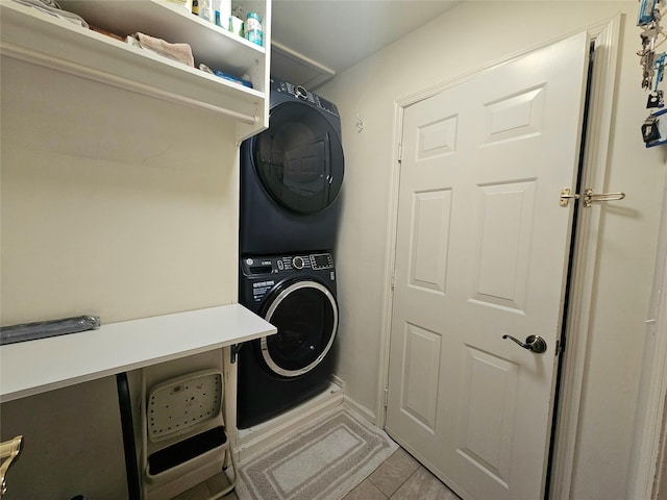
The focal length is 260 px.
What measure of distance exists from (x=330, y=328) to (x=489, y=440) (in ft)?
3.27

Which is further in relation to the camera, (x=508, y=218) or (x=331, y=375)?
(x=331, y=375)

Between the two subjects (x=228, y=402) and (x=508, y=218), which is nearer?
(x=508, y=218)

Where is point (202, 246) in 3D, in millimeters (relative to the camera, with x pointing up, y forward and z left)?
(17, 1237, 614)

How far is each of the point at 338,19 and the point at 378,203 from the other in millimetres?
1021

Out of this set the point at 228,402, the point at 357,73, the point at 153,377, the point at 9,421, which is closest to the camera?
the point at 9,421

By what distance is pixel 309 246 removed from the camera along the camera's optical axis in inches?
68.9

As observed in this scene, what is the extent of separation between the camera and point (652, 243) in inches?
34.0

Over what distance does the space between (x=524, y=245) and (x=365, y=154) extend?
108 centimetres

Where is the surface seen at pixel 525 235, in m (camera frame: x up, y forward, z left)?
(0.06, 1.08, -0.79)

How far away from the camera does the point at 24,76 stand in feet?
2.75

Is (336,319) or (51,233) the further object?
(336,319)

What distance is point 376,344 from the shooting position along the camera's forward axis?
5.66ft

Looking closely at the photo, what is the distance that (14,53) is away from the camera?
0.73m

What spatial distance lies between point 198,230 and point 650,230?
1.70 meters

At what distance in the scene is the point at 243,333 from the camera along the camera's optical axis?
0.99 metres

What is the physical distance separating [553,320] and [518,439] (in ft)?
1.75

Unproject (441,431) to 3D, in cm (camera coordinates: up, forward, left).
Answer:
(-95, 138, -56)

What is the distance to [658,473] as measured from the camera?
19.3 inches

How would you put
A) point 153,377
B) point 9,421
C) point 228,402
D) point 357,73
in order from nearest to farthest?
point 9,421 → point 153,377 → point 228,402 → point 357,73

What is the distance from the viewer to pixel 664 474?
0.48m

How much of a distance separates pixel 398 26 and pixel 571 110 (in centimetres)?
103

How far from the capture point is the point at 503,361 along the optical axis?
1156mm
